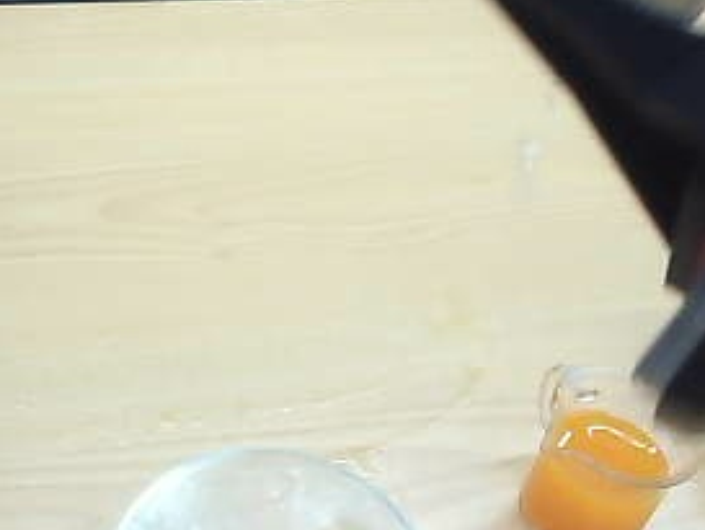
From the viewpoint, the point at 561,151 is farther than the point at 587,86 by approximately 468 mm.
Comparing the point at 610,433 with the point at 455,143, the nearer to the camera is the point at 610,433.
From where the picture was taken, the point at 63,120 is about 637 mm away.
